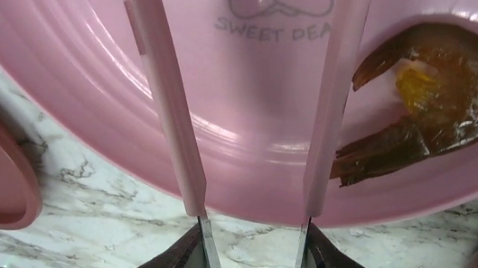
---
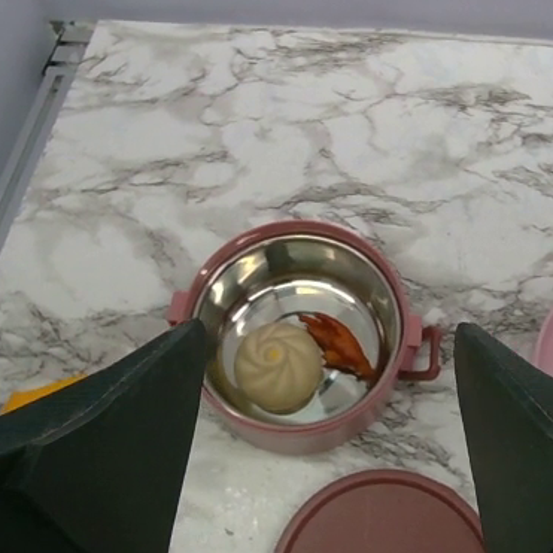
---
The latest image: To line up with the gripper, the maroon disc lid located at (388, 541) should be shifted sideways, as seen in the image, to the left.
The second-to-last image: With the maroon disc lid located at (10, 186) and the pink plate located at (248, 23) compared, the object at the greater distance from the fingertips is the maroon disc lid.
